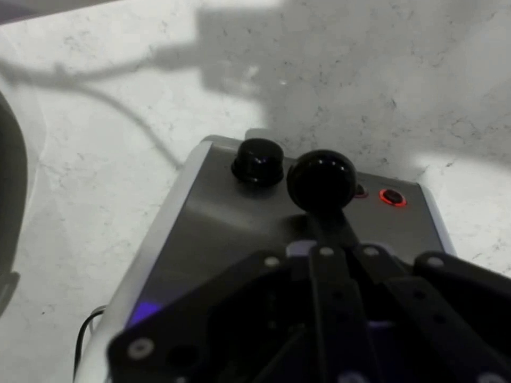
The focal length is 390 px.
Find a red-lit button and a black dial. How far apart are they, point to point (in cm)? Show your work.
Red-lit button: pixel (391, 197), depth ≈ 21.9 cm
Black dial: pixel (256, 166), depth ≈ 20.8 cm
Gap across the image ≈ 7.7 cm
Depth gap = 21.9 - 20.8 = 1.1 cm
Straight-line distance = √(gap across the image² + depth gap²) = √(7.7² + 1.1²) = 7.8 cm
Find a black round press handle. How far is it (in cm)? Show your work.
Location: (322, 174)
Edge pixels: (287, 184), (355, 176)
Size in pixels = √((355 - 287)² + (184 - 176)²) = 68 px
Physical size ≈ 3.1 cm
Depth = focal length × physical size / size in pixels = 390 × 3.1 / 68 = 17.8 cm
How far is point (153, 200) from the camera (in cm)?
30.7
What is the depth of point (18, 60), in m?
0.255
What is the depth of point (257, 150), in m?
0.209
